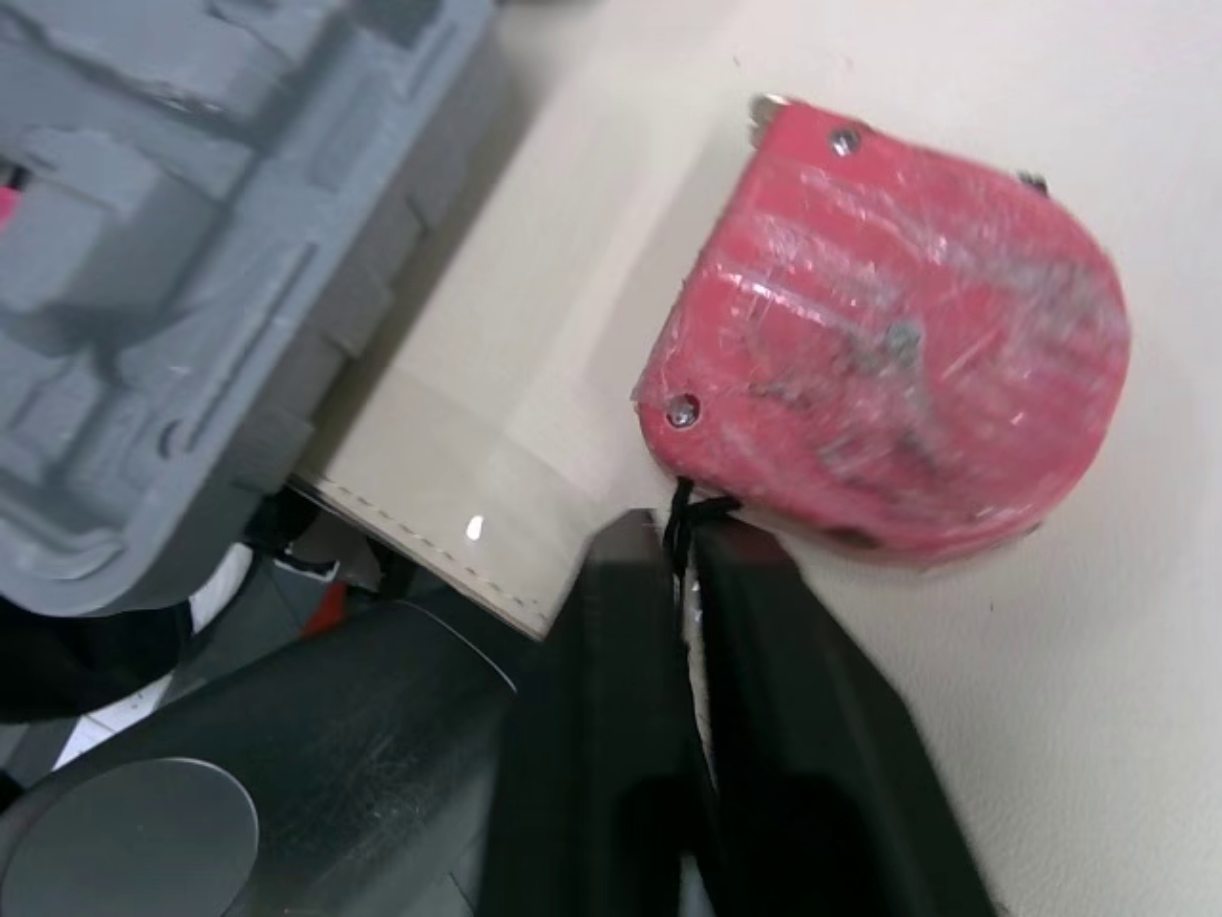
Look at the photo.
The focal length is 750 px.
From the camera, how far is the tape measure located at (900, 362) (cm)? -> About 9.3 cm.
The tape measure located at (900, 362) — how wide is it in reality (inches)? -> About 2.1 in.
